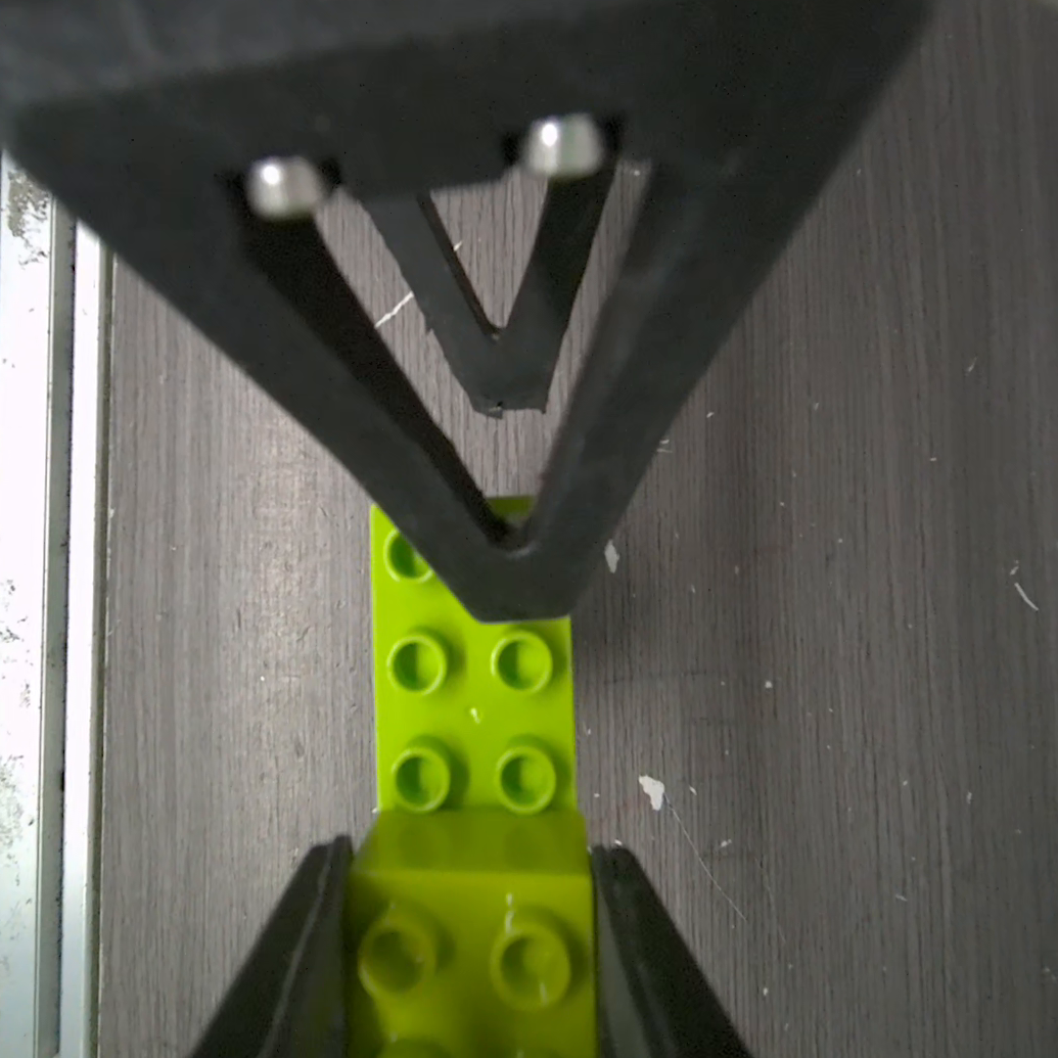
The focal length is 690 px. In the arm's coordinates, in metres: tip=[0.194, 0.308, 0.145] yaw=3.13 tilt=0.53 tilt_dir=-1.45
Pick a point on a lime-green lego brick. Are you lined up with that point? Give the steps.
Lime-green lego brick: at (475, 685)
Going straight down, the gripper lands at: (491, 882)
Offset right in the picture ≈ -0.003 m
Offset up in the picture ≈ 0.024 m
Picture right, in the arm's axes = (cos(yaw), sin(yaw)) = (cos(3.13), sin(3.13)) = (-1.000, 0.012)
Picture up, in the arm's axes = (-sin(yaw), cos(yaw)) = (-0.012, -1.000)
Move = offset right * picture right + offset up * picture up = -0.003 * (-1.000, 0.012) + 0.024 * (-0.012, -1.000) = (0.003, -0.024) m
New position = tip + move = (0.194, 0.308) + (0.003, -0.024) = (0.197, 0.284) m
Distance to move = sqrt(0.003^2 + (-0.024)^2) = 0.024 m
Lined up (within 0.02 m)? 0.024 >= 0.02, so no
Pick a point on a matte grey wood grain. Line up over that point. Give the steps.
Matte grey wood grain: at (1042, 622)
Going straight down, the gripper lands at: (491, 882)
Offset right in the picture ≈ 0.164 m
Offset up in the picture ≈ 0.022 m
Picture right, in the arm's axes = (cos(yaw), sin(yaw)) = (cos(3.13), sin(3.13)) = (-1.000, 0.012)
Picture up, in the arm's axes = (-sin(yaw), cos(yaw)) = (-0.012, -1.000)
Move = offset right * picture right + offset up * picture up = 0.164 * (-1.000, 0.012) + 0.022 * (-0.012, -1.000) = (-0.164, -0.020) m
New position = tip + move = (0.194, 0.308) + (-0.164, -0.020) = (0.030, 0.288) m
Distance to move = sqrt((-0.164)^2 + (-0.020)^2) = 0.165 m
Lined up before moving (within 0.02 m)? 0.165 >= 0.02, so no
